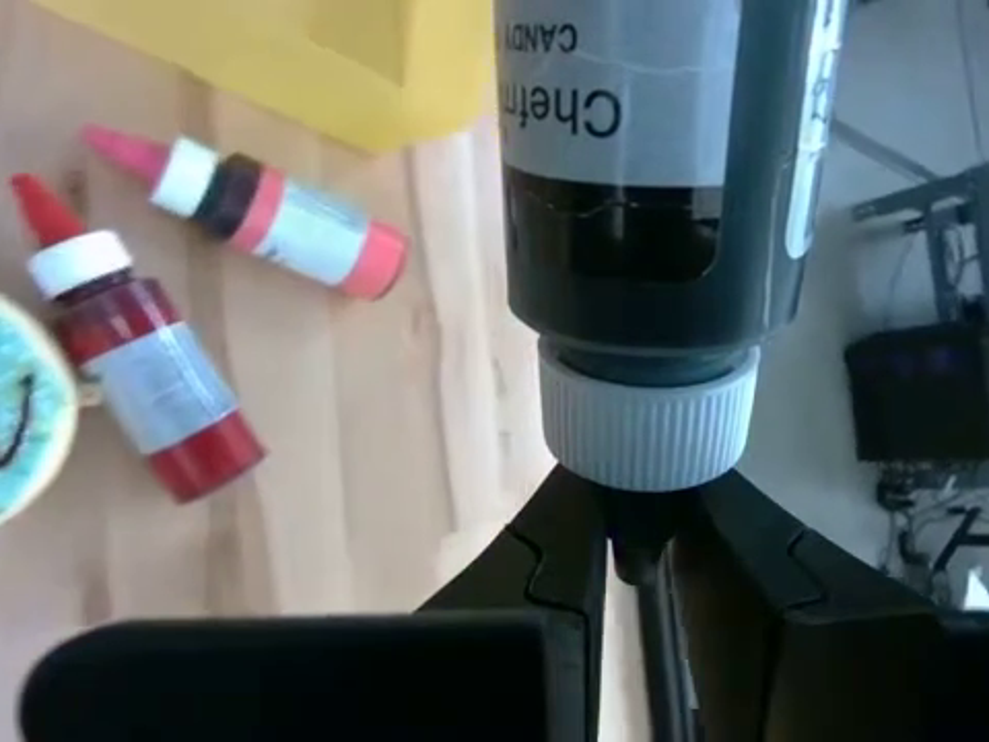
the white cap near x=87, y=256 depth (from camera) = 0.22 meters
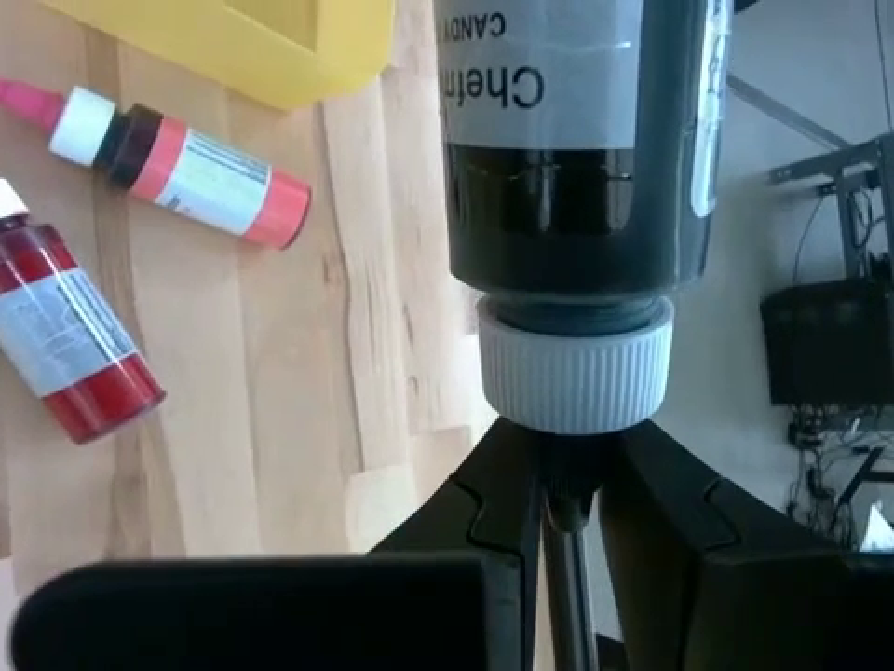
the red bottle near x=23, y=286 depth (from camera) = 0.20 meters
